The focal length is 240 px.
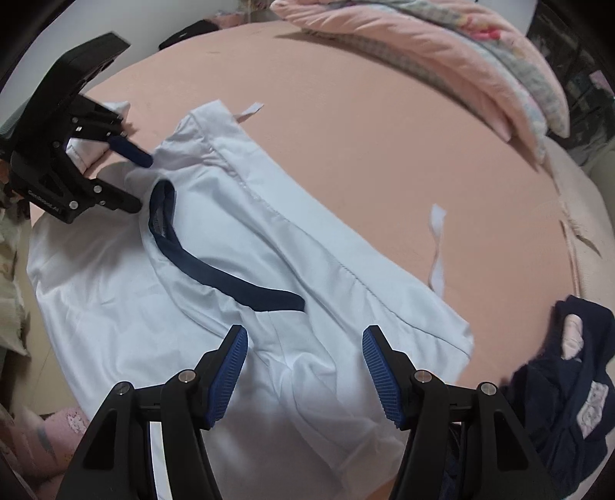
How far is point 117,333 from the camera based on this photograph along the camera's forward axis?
132 mm

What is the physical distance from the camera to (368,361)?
0.352ft

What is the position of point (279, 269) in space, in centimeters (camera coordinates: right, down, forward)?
(-1.9, 0.2, 16.4)

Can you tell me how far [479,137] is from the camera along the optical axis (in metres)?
0.338

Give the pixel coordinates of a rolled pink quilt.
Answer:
[442, 50]

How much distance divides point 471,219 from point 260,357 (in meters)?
0.267

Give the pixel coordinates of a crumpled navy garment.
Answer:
[569,389]

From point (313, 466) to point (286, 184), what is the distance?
0.229 metres

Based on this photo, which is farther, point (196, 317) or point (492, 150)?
point (492, 150)

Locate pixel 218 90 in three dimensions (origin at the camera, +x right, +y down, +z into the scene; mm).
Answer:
(-156, -313, 311)

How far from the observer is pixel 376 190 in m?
0.225

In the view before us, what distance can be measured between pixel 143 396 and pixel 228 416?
0.072 m

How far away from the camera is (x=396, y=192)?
228 millimetres

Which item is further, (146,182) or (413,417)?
(146,182)

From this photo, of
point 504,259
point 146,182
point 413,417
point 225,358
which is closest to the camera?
point 413,417

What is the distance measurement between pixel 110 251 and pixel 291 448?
0.208m

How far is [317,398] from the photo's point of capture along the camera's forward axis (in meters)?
0.123

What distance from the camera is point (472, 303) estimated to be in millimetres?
182

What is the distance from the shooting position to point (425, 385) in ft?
0.222
